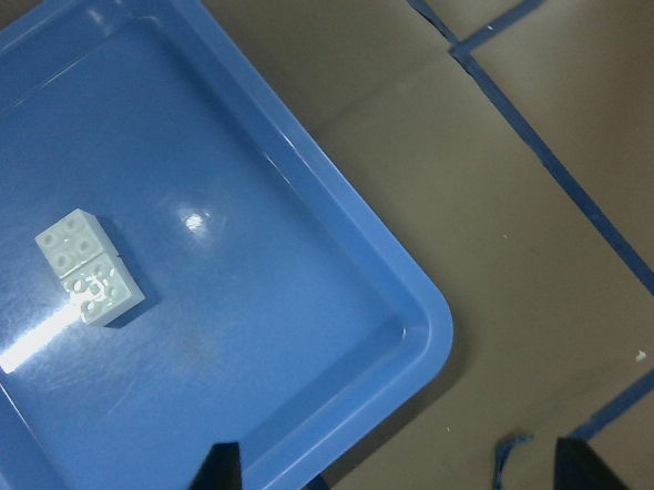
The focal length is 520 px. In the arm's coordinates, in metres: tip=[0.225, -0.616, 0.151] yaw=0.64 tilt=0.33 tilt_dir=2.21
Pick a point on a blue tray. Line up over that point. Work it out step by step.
Blue tray: pixel (286, 326)
Spot straight below the gripper: (380, 420)
Gap right in the picture ≈ -0.055 m
Gap up in the picture ≈ 0.055 m
Picture right, in the arm's axes = (cos(yaw), sin(yaw)) = (cos(0.64), sin(0.64)) = (0.802, 0.597)
Picture up, in the arm's axes = (-sin(yaw), cos(yaw)) = (-0.597, 0.802)
Move = gap right · picture right + gap up · picture up = -0.055 · (0.802, 0.597) + 0.055 · (-0.597, 0.802) = (-0.077, 0.011) m
Goal = tip + move = (0.225, -0.616) + (-0.077, 0.011) = (0.148, -0.605) m
Distance to move = √((-0.077)² + 0.011²) = 0.078 m
Lined up before the move (within 0.02 m)? 0.078 ≥ 0.02, so no
